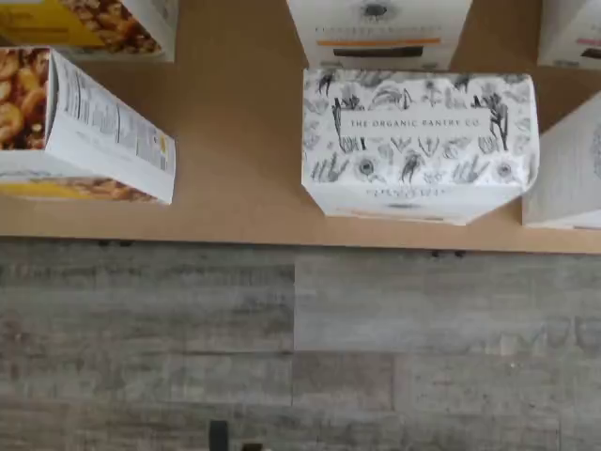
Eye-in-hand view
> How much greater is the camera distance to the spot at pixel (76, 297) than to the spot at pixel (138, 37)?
125 mm
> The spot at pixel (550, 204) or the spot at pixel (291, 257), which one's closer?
The spot at pixel (550, 204)
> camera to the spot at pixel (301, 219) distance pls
486 mm
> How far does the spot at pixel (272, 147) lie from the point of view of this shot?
493 mm
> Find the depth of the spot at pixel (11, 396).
576 mm
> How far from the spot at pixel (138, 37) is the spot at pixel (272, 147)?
137 mm
